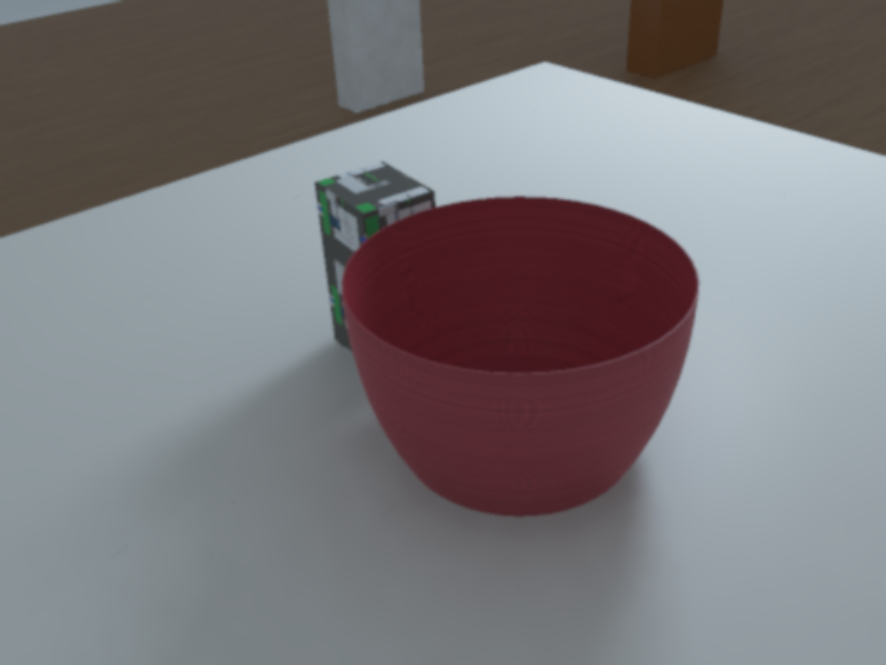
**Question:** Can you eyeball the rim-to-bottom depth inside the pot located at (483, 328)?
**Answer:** 11.2 centimeters.

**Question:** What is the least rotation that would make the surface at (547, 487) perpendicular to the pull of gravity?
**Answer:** 72°.

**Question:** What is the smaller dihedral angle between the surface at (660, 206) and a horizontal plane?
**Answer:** 0°.

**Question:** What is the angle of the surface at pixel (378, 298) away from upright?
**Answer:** 7°.

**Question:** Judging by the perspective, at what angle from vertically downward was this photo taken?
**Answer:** 57°.

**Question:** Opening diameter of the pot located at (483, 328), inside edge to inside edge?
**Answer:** 19.9 centimeters.

